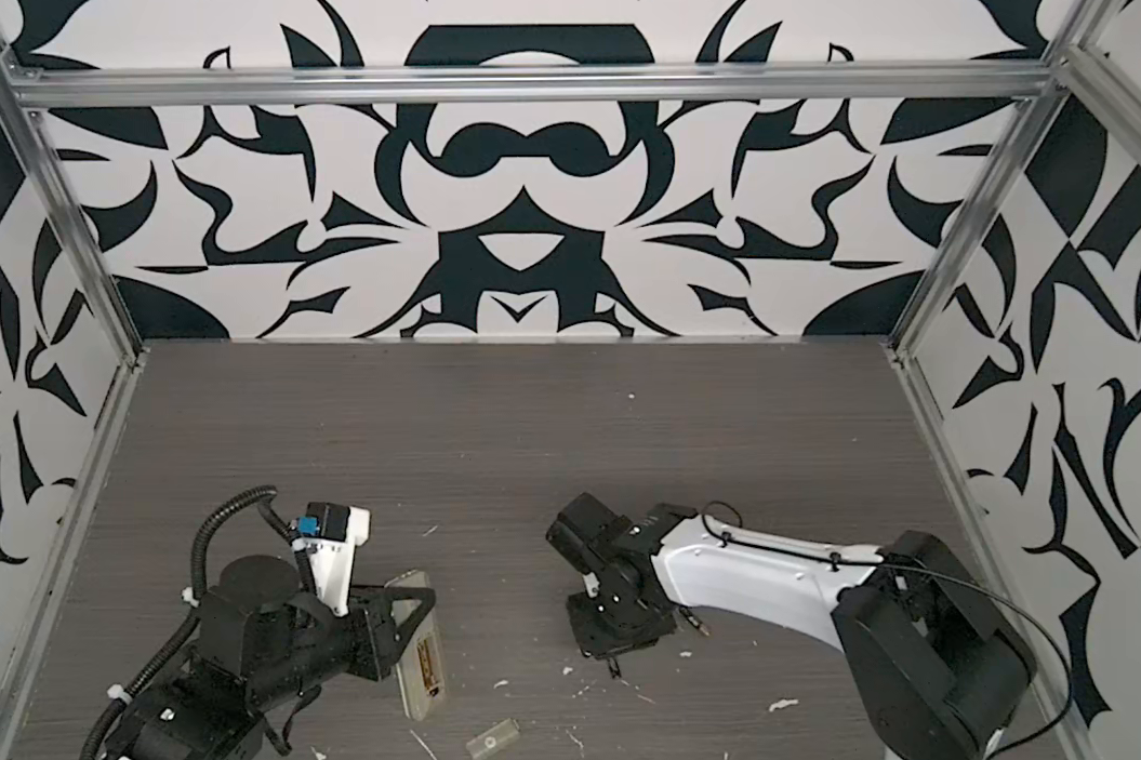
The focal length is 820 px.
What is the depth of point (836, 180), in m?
1.072
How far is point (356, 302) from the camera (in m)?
1.222
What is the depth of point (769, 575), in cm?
57.8
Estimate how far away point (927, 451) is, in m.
1.142
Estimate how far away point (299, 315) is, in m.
1.238
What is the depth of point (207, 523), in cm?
54.1
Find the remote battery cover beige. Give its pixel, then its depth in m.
(506, 732), 0.866 m
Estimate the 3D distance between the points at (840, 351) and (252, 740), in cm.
101.8
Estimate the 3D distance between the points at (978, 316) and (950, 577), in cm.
74.8
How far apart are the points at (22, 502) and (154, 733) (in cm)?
58.7
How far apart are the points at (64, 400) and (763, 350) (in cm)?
100.6
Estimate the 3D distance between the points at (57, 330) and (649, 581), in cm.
85.2
